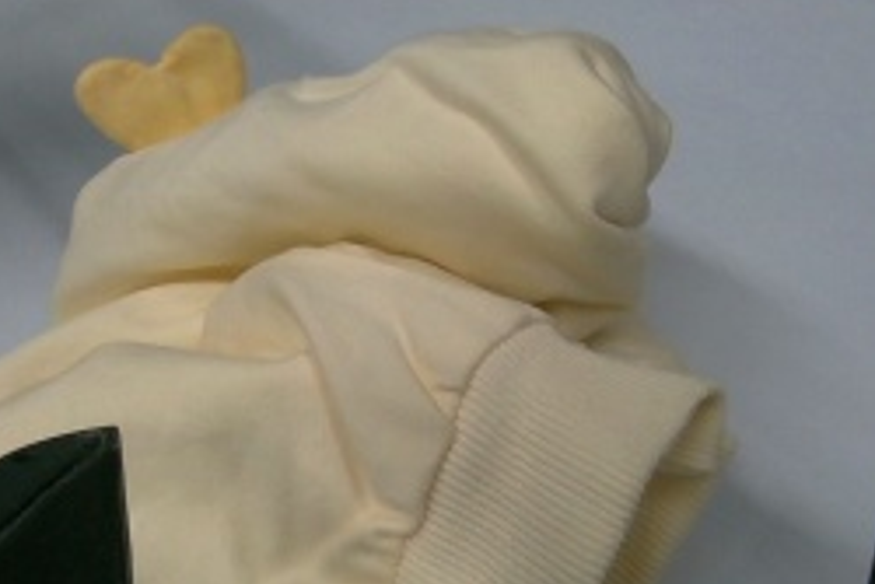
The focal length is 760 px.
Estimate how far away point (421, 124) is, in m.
0.145
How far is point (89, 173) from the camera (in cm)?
28.4
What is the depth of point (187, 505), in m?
0.143
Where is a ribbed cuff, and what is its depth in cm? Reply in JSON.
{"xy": [579, 463], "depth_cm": 12.3}
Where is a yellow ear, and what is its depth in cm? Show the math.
Location: (148, 103)
Edge pixels: (87, 117), (242, 61)
Size in the image = sqrt((242 - 87)^2 + (117 - 61)^2) = 165 px
Physical size: about 4.5 cm
Distance from the camera = focal length * physical size / size in the image = 760 * 4.5 / 165 = 20.7 cm
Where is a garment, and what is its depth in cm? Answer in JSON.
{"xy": [425, 445], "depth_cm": 13.0}
